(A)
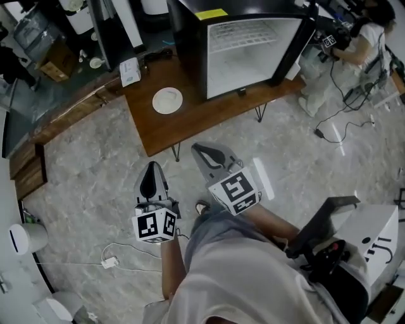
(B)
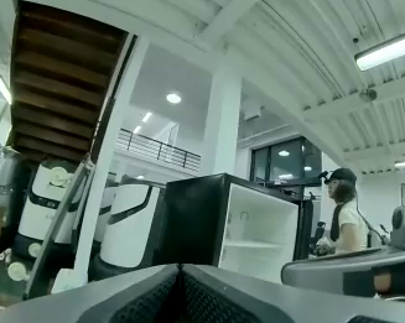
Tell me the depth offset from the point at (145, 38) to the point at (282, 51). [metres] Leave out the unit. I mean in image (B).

0.3

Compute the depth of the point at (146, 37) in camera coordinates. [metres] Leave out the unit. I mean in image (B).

2.0

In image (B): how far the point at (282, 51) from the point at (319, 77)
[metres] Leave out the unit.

0.8

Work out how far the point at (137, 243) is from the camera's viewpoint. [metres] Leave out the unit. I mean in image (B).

1.8

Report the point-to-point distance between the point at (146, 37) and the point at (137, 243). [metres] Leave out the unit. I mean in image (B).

2.4

